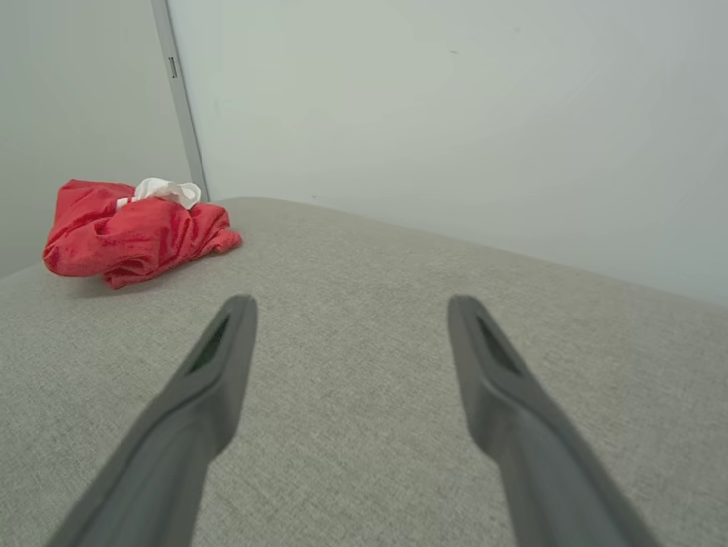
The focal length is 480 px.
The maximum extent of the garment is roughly 156 millimeters.
